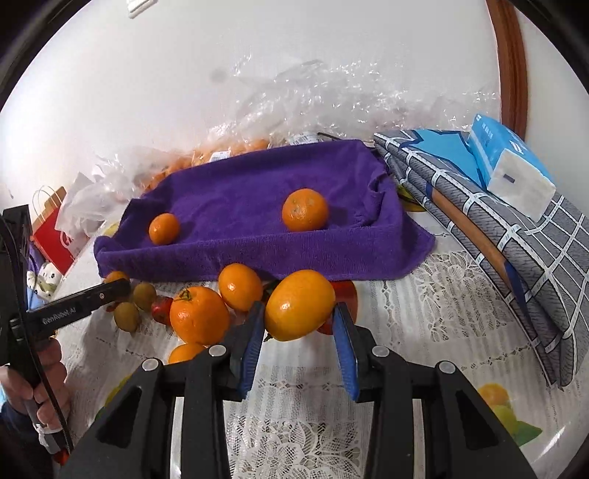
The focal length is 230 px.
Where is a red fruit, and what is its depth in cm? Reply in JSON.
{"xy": [161, 308], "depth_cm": 15.2}
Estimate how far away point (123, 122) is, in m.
0.40
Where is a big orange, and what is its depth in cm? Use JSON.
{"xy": [299, 304], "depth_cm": 10.7}
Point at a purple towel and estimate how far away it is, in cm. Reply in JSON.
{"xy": [258, 206], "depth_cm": 25.7}
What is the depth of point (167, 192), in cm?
32.5
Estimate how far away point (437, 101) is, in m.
0.31
